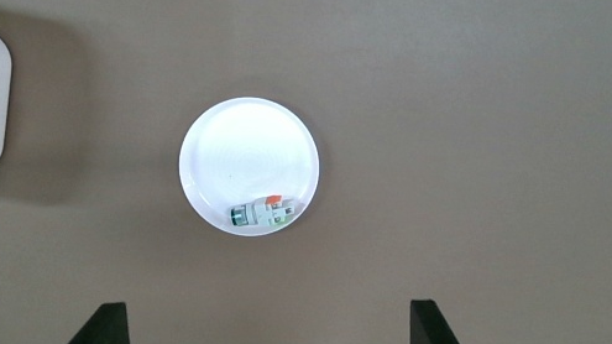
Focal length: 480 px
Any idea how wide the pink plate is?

0.184m

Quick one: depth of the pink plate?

0.637m

